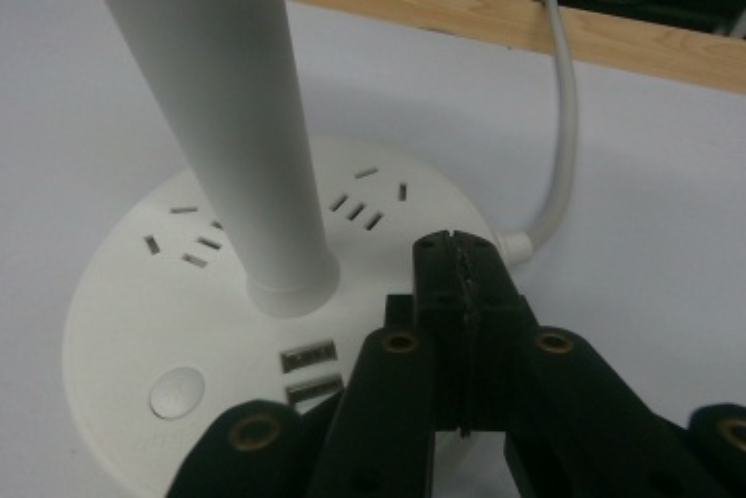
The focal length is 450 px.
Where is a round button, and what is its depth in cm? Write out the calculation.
Position in the image: (179, 389)
Opposite edges: (150, 393), (202, 393)
Apparent size = 202 - 150 = 52 px
True size ~ 1.2 cm
Depth = focal length * true size / apparent size = 450 * 1.2 / 52 = 10.4 cm
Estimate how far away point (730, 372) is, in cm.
14.2
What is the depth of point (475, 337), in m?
0.077
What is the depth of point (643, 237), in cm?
17.2
